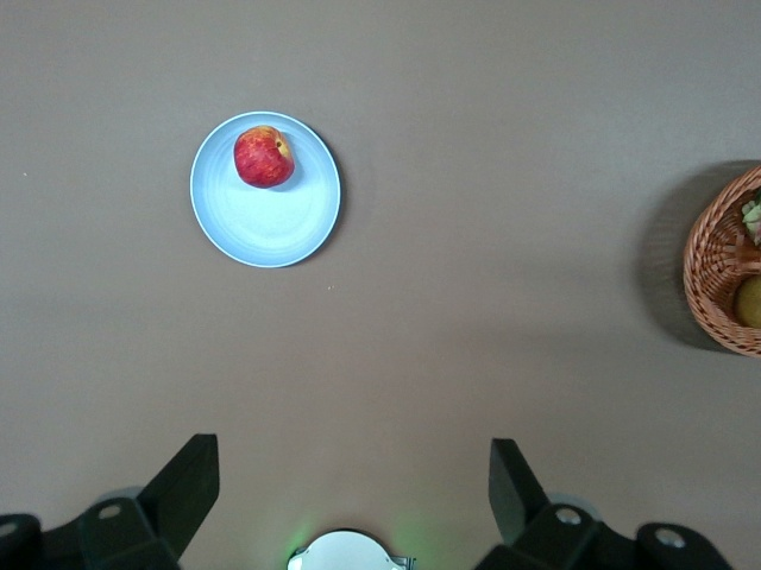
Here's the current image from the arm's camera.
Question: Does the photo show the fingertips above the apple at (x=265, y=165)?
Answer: no

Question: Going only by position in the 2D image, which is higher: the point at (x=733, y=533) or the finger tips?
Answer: the finger tips

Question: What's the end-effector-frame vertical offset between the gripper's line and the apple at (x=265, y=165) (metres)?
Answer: up: 0.17

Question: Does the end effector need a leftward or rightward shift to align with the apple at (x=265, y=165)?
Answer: left

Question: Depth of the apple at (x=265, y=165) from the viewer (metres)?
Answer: 0.51

